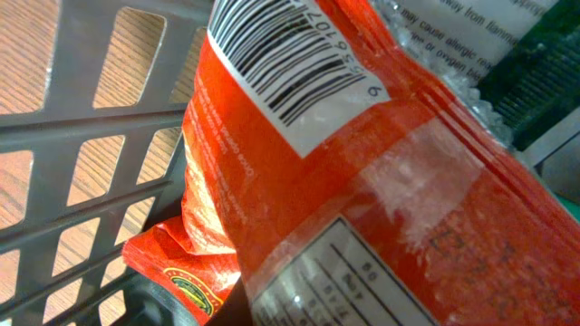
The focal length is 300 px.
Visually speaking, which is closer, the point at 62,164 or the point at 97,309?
the point at 62,164

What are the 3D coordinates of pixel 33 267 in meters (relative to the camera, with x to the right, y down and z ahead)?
(-0.083, 0.033, 0.093)

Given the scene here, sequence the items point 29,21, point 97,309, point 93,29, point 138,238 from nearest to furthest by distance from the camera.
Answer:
point 93,29 → point 138,238 → point 97,309 → point 29,21

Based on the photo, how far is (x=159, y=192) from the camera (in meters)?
0.120

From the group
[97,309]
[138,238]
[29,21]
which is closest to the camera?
[138,238]

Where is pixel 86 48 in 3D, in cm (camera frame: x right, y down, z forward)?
(-4.4, -2.4, 6.2)

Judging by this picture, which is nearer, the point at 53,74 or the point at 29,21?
the point at 53,74

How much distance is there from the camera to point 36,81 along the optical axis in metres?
0.196

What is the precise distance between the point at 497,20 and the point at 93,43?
3.61 inches

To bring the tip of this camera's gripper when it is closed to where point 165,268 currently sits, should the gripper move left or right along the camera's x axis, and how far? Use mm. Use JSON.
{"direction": "left", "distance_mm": 50}

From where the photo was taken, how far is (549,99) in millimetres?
72

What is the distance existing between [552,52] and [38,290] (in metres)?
0.169

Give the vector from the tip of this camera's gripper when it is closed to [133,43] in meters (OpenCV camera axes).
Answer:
(-0.087, -0.101, 0.067)

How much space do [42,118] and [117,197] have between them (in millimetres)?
45

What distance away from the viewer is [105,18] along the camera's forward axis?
0.198ft

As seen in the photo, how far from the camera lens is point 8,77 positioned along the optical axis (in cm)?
20.3

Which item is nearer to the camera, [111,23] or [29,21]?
[111,23]

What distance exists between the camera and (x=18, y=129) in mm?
62

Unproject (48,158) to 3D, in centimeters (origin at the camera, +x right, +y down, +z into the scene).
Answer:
(-6.0, -0.1, 7.1)

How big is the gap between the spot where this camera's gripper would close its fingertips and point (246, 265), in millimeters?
34

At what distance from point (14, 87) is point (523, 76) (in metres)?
0.287

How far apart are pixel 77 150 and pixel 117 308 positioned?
0.124 metres

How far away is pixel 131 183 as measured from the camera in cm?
10.6

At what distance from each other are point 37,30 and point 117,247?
0.158 meters

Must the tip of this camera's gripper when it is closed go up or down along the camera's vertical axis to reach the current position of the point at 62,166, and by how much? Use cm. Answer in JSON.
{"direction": "up", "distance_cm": 3.3}

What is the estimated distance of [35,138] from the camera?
65 mm

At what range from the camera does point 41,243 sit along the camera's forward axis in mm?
88
